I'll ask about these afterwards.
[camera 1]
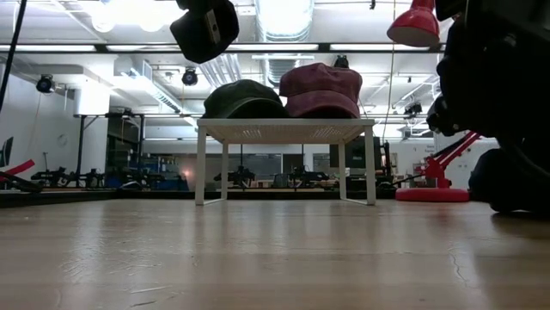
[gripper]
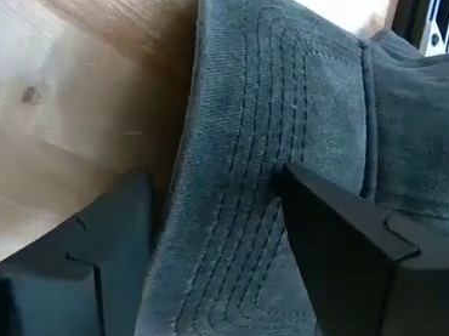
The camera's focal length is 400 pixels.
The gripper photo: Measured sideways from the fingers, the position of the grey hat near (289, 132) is 18 mm to the right.
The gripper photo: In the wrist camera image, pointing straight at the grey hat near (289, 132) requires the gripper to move up.
